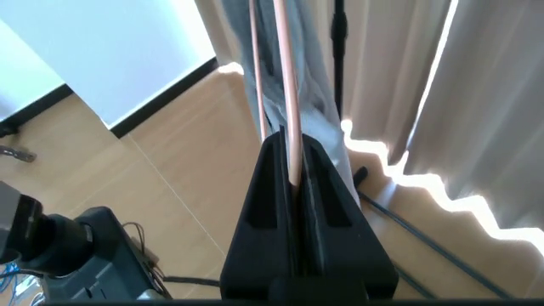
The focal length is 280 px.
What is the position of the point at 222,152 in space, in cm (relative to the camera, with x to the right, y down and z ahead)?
(-23.9, -0.1, 143.3)

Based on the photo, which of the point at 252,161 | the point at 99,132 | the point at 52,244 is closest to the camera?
the point at 52,244

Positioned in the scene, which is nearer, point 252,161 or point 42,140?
point 252,161

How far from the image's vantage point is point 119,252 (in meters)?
0.460

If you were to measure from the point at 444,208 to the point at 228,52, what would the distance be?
4.113 ft

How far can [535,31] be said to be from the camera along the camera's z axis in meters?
0.554

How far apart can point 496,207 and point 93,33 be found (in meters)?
1.913

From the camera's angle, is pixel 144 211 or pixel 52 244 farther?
pixel 144 211

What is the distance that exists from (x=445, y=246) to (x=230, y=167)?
0.948m

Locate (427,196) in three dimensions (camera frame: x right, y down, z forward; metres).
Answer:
(0.617, 0.171, 1.063)

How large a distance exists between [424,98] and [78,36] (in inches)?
60.80

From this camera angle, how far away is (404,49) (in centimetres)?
77.2

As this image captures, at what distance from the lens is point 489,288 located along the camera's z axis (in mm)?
865

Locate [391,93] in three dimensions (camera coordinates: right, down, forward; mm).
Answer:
(417, -200, 931)

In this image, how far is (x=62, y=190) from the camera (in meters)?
1.596

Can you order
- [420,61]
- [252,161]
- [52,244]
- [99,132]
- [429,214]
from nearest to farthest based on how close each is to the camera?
[52,244]
[420,61]
[429,214]
[252,161]
[99,132]

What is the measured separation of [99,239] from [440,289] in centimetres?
100.8

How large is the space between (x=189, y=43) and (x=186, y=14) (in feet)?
0.572

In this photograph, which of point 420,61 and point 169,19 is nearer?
point 420,61

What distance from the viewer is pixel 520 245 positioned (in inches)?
35.35

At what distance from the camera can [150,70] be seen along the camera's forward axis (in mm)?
1691

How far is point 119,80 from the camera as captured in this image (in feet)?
5.201

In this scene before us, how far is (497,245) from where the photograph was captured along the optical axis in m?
0.916
